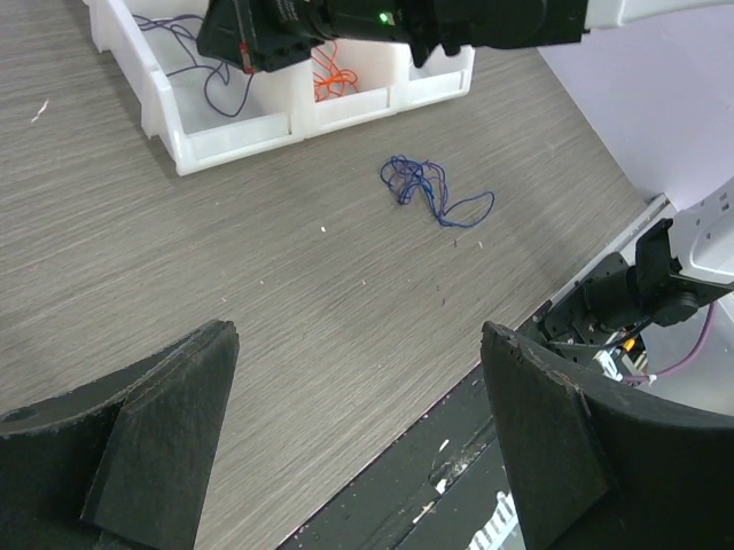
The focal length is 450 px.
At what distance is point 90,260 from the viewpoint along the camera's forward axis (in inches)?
12.75

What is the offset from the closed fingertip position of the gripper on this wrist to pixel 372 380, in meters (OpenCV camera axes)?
(0.007, 0.071, 0.239)

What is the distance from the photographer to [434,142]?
0.523 metres

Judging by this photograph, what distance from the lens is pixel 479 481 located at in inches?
15.57

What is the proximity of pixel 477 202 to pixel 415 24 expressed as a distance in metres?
0.290

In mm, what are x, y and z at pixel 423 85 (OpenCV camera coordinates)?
(60, -209, 486)

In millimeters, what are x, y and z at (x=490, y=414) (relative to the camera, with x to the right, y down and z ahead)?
(117, 131, 430)

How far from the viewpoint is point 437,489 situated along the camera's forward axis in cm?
38.0

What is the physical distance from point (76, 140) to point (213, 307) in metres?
0.170

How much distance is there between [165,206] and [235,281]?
82 millimetres

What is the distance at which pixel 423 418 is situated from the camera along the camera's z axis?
1.304ft

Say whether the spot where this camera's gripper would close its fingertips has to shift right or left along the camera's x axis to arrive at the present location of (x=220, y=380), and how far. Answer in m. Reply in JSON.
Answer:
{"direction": "left", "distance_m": 0.040}

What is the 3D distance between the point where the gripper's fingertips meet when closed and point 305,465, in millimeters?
232

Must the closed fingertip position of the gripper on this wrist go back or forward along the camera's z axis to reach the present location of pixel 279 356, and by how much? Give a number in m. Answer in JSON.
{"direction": "forward", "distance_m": 0.211}

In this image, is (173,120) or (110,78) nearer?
(173,120)

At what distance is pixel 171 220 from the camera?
36.0 centimetres

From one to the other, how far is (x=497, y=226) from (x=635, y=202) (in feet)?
0.995

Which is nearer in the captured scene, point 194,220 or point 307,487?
point 307,487

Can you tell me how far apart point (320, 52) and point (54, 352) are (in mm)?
384

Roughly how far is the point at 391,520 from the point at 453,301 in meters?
0.208

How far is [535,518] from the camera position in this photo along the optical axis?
0.105 m

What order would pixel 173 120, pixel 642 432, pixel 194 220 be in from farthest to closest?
pixel 194 220 > pixel 173 120 > pixel 642 432

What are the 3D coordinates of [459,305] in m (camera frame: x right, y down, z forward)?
(0.093, 0.028, 0.458)

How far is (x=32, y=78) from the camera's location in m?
0.350

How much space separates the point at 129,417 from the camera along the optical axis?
8.1 cm

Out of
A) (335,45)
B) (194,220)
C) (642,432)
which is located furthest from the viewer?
(335,45)

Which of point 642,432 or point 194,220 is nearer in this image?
point 642,432
